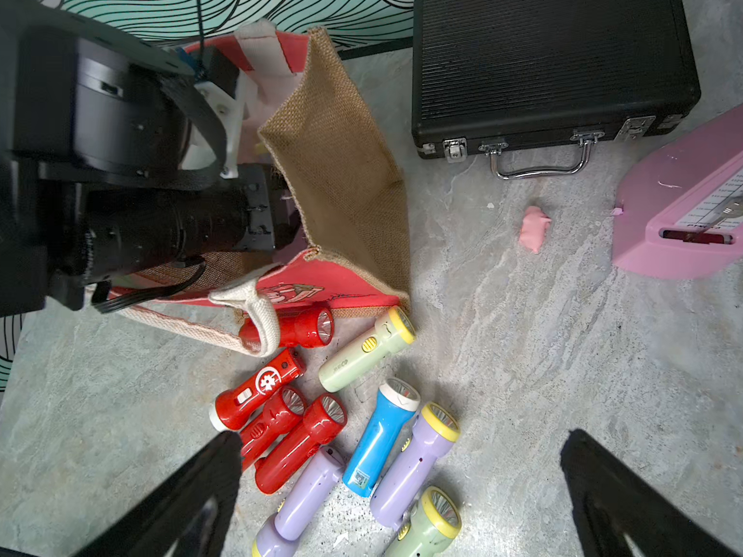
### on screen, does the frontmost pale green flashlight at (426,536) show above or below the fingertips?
The frontmost pale green flashlight at (426,536) appears below the fingertips in the 2D image.

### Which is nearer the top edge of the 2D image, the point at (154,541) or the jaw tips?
The jaw tips are nearer the top of the 2D image than the point at (154,541).

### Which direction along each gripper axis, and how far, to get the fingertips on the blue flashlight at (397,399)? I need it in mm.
Shift 3 millimetres to the right, 186 millimetres down and 188 millimetres forward.

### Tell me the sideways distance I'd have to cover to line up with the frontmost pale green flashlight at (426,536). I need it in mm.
About 31 millimetres to the right.

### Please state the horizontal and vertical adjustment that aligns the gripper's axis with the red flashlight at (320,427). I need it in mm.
To center the red flashlight at (320,427) on the tool axis, the gripper moves 84 millimetres to the left and 230 millimetres down.

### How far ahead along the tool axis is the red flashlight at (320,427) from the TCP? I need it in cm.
I'd say 18.8 centimetres.

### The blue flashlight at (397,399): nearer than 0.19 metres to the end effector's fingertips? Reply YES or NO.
NO.

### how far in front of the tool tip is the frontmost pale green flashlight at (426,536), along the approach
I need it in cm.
11.1 centimetres ahead.

